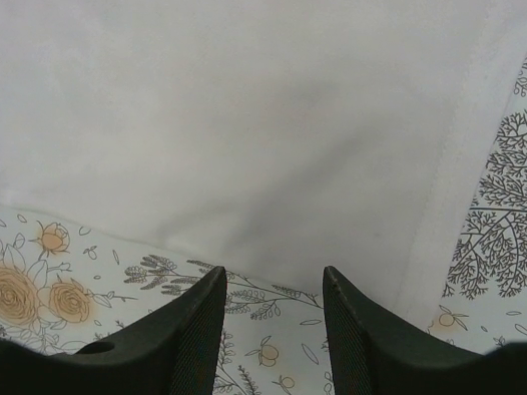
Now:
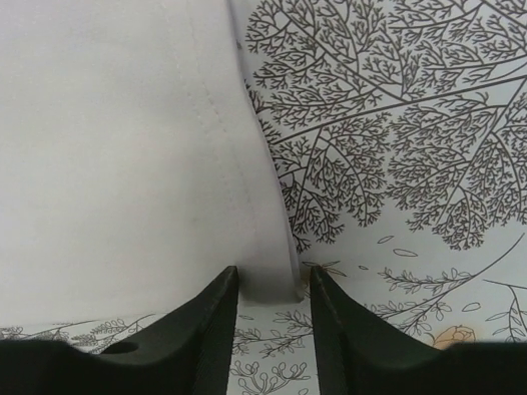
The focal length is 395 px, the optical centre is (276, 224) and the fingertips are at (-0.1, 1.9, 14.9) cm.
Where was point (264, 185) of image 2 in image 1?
[445, 235]
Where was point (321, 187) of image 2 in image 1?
[486, 254]
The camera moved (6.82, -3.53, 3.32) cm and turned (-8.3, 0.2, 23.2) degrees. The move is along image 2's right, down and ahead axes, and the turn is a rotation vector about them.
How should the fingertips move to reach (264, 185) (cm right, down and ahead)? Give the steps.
Same point in image 1: (445, 235)
Lens distortion: small
Corrected for the turn = (445, 235) rotated by (8.3, -0.2, -23.2) degrees = (426, 110)
Disparity in x = 426 - 264 = 162 px
Pixels from centre = 426 - 276 = 150 px
Depth = (focal length * move right - pixels from centre * move ahead) / disparity = (395 * 6.82 - 150 * 3.32) / 162 = (2693.9 - 498) / 162 = 2195.9 / 162 = 13.6 cm
Right of the camera = (x - centre x) * depth / focal length = (264 - 276) * 13.6 / 395 = -0.4 cm
Down from the camera = (y - centre y) * depth / focal length = (185 - 224) * 13.6 / 395 = -1.3 cm
Offset = (right, down, depth) - fingertips = (-0.4, -1.3, 13.6) - (-0.1, 1.9, 14.9) = (-0.3, -3.2, -1.3) cm
Between the fingers? no
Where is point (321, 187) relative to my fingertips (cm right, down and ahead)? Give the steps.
Same point in image 1: (486, 254)
Lens distortion: small
Corrected for the turn = (486, 254) rotated by (8.3, -0.2, -23.2) degrees = (471, 112)
Disparity in x = 471 - 321 = 150 px
Pixels from centre = 471 - 276 = 195 px
Depth = (focal length * move right - pixels from centre * move ahead) / disparity = (395 * 6.82 - 195 * 3.32) / 150 = (2693.9 - 647.4) / 150 = 2046.5 / 150 = 13.6 cm
Right of the camera = (x - centre x) * depth / focal length = (321 - 276) * 13.6 / 395 = 1.5 cm
Down from the camera = (y - centre y) * depth / focal length = (187 - 224) * 13.6 / 395 = -1.3 cm
Offset = (right, down, depth) - fingertips = (1.5, -1.3, 13.6) - (-0.1, 1.9, 14.9) = (1.6, -3.2, -1.3) cm
Between the fingers? no
